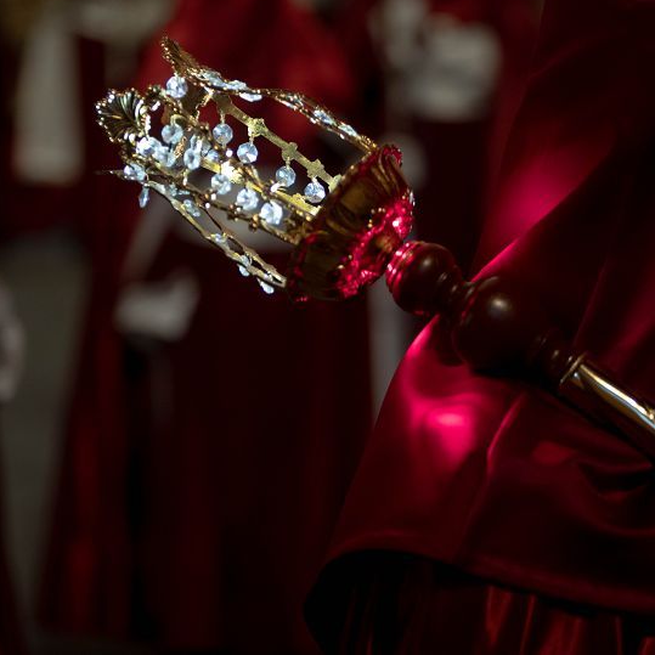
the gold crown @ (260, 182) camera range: 126cm
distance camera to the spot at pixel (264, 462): 240cm
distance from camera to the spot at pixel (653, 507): 124cm
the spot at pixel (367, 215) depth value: 124cm
